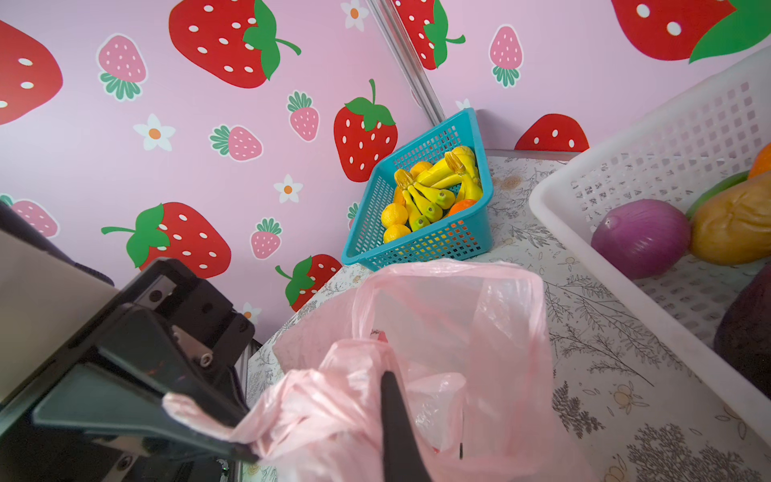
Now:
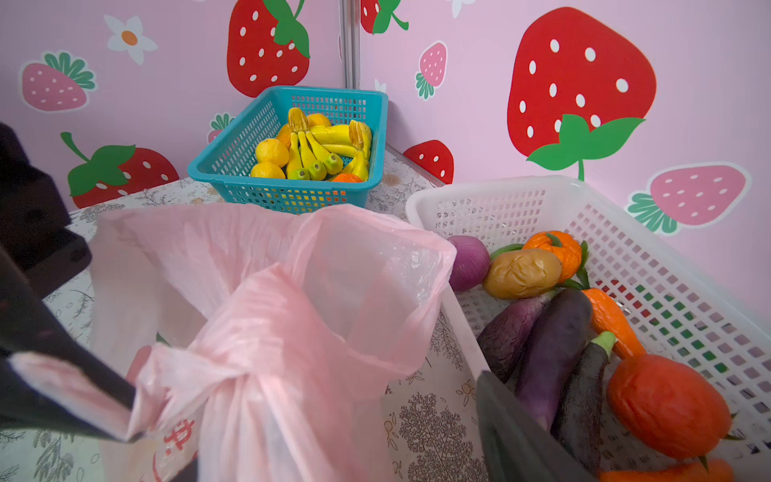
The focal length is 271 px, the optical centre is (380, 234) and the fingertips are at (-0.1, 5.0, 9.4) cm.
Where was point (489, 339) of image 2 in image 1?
[739, 329]
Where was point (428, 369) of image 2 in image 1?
[650, 390]
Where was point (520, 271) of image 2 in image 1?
[754, 214]
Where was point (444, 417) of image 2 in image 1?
[710, 458]
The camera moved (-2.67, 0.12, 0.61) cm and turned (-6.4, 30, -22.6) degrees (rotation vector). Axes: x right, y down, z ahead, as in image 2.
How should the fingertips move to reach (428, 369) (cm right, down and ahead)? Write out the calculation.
In image 1: (650, 390)
Lens distortion: small, but non-square pixels can throw off triangulation
Estimated depth ≈ 29.8 cm
Right of the camera ≈ 5.3 cm
Down from the camera ≈ 13.9 cm
From the fingertips = (right, down, depth) - fingertips = (5.3, 13.9, 29.8) - (-0.1, 5.0, 9.4) = (5.4, 8.9, 20.4) cm
Is that point where the fingertips would close? no
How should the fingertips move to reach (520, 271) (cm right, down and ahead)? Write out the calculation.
In image 1: (754, 214)
Lens distortion: small
Without the rotation = (754, 214) rotated by (6.4, -30, 22.6) degrees = (494, 268)
Parallax in x = 494 - 520 = -26 px
Pixels from centre = 494 - 380 = 114 px
Depth = (focal length · move right - pixels from centre · move ahead) / parallax = (271 · (-2.67) - 114 · 0.61) / (-26) = (-723.57 - 69.54) / (-26) = -793.11 / (-26) = 30.5 cm
Right of the camera ≈ 15.8 cm
Down from the camera ≈ 3.9 cm
From the fingertips = (right, down, depth) - fingertips = (15.8, 3.9, 30.5) - (-0.1, 5.0, 9.4) = (15.9, -1.1, 21.1) cm
Is that point where the fingertips would close? no
